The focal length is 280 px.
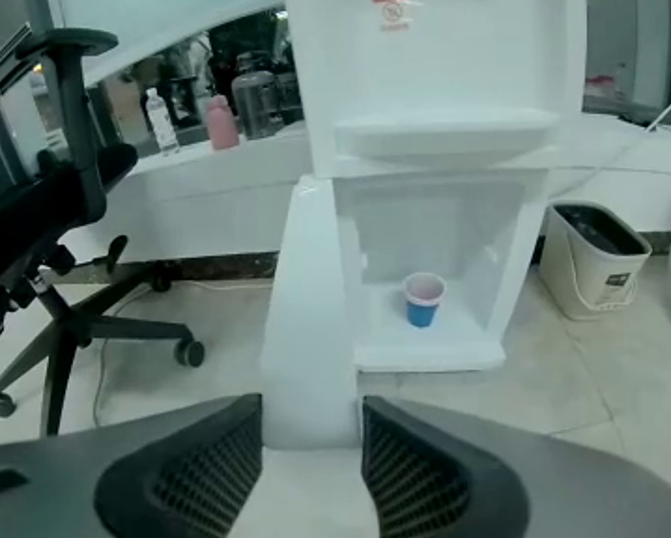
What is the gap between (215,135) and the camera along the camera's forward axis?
2.129ft

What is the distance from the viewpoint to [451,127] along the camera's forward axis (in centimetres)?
22.2

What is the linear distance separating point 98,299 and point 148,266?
0.204m

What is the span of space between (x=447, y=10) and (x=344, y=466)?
61.2 cm

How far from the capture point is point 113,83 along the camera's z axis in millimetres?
823

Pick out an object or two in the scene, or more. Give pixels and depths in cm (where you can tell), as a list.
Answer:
- cabinet door [309, 311]
- small blue cup [425, 299]: 49.8 cm

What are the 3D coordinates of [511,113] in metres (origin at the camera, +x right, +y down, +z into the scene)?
(0.177, -0.152, 0.235)

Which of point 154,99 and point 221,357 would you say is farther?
point 154,99

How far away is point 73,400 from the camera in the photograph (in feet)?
1.697

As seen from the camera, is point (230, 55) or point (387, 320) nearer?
point (387, 320)

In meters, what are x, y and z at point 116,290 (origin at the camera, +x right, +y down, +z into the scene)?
(-0.611, 0.068, 0.668)

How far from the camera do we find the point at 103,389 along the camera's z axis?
0.547 metres

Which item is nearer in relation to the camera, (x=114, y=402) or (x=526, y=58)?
(x=526, y=58)

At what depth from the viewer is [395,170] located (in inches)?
10.79

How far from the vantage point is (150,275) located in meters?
0.783

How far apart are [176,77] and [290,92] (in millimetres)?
466

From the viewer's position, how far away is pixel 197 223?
0.718 metres

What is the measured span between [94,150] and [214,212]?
34.8 centimetres
